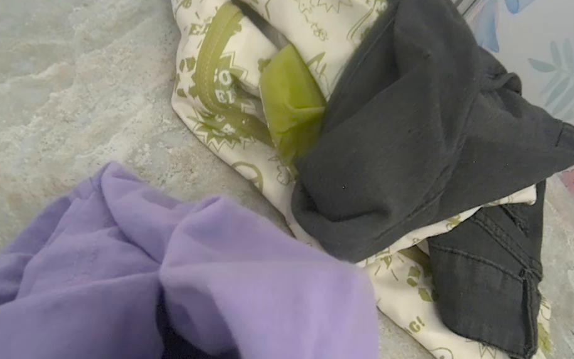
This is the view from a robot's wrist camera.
farther from camera: the point at (164, 238) than the point at (528, 56)? Write 1 for yes and 0 for no.
0

Distance of the point at (260, 168) from the lens? Say it as you would aloud.
thirty centimetres

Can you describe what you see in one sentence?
A crumpled purple cloth lies on a pale stone-like surface beside a dark grey garment that rests on a cream fabric item with a green print.

Which sits in front relative to the camera, the point at (7, 273) or the dark grey cloth @ (426, 104)?
the point at (7, 273)

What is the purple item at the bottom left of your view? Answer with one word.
Cloth

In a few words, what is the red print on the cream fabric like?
The print is green, not red.

depth of the point at (554, 130)
Say it as you would aloud.
thirty-six centimetres

